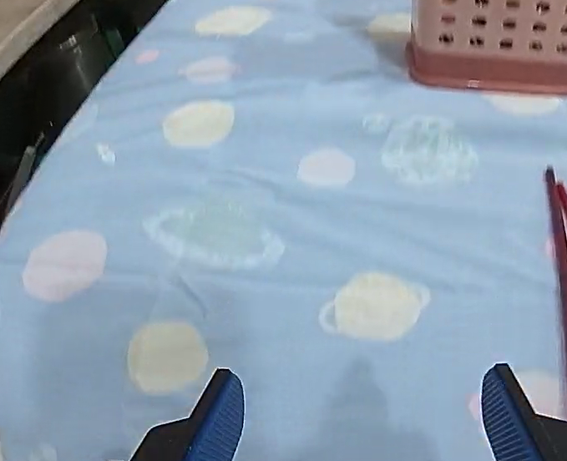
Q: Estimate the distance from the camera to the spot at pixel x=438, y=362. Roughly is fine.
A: Approximately 0.19 metres.
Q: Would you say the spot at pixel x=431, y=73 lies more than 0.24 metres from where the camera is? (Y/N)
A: Y.
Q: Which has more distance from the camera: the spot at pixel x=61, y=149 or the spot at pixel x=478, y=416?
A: The spot at pixel x=61, y=149.
